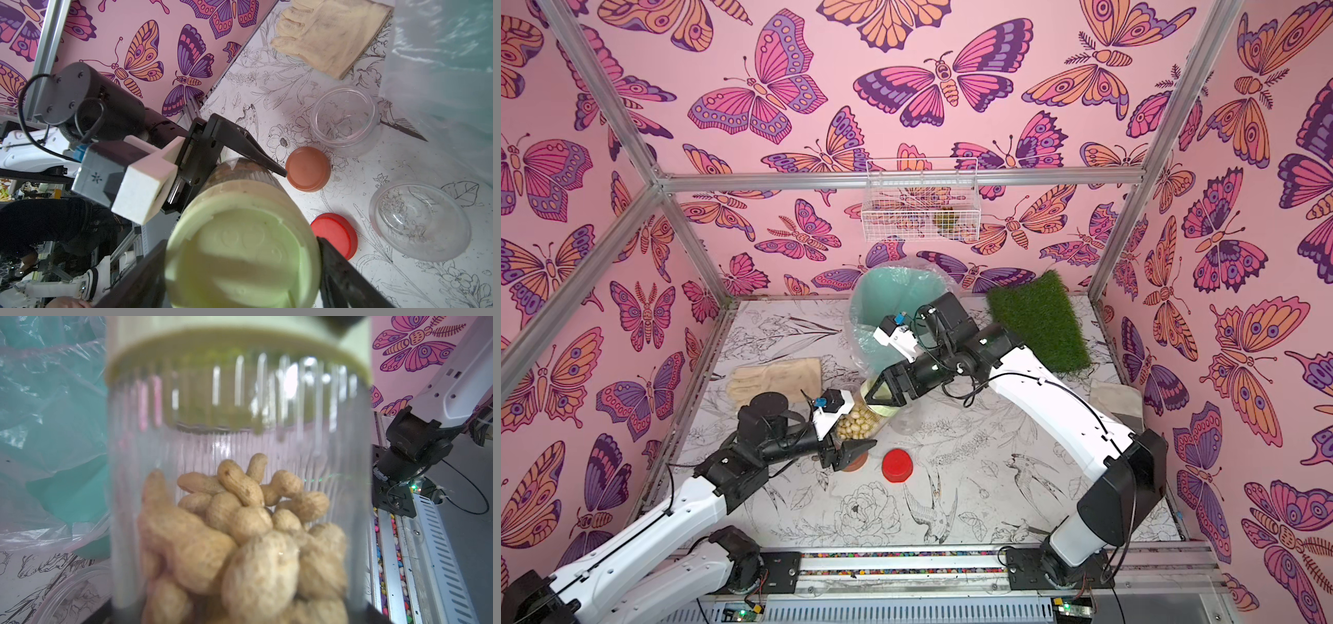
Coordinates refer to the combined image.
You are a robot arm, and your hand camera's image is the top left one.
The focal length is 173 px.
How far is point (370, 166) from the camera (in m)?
0.286
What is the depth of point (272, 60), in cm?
46.4
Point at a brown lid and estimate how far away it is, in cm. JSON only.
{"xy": [308, 169], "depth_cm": 33.2}
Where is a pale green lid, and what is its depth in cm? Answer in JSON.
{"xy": [239, 253], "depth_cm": 8.3}
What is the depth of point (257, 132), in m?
0.452
